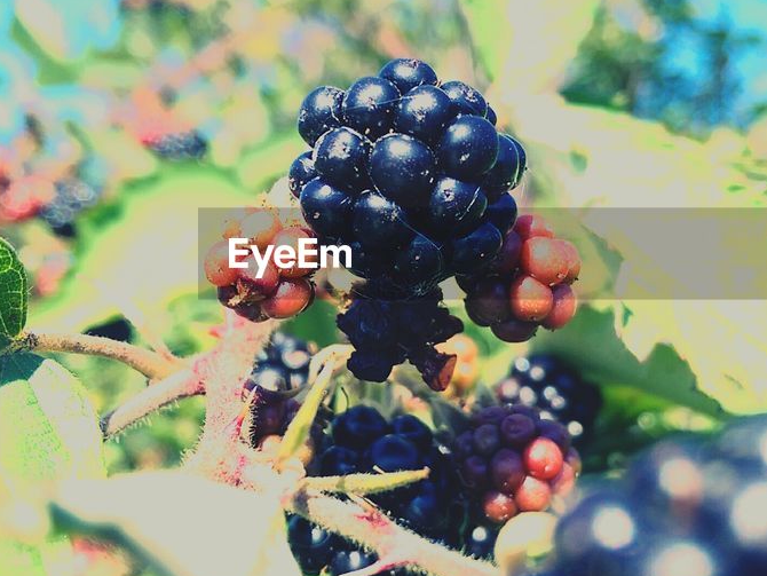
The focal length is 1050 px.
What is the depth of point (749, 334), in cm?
11.0
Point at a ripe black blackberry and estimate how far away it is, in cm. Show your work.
Location: (405, 175)
Edge pixels: (329, 88), (481, 267)
Span in pixels = √((481 - 329)² + (267 - 88)²) = 235 px
Real span ≈ 2.2 cm
Distance = focal length · real span / span in pixels = 1050 · 2.2 / 235 = 9.8 cm
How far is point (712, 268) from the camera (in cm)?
11.9
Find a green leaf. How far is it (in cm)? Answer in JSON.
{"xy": [665, 270], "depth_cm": 11.8}
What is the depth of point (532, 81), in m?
0.154
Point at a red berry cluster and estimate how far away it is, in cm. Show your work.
Location: (526, 283)
Edge pixels: (491, 330), (559, 238)
Span in pixels = √((559 - 491)² + (330 - 238)²) = 114 px
Real span ≈ 1.1 cm
Distance = focal length · real span / span in pixels = 1050 · 1.1 / 114 = 10.1 cm
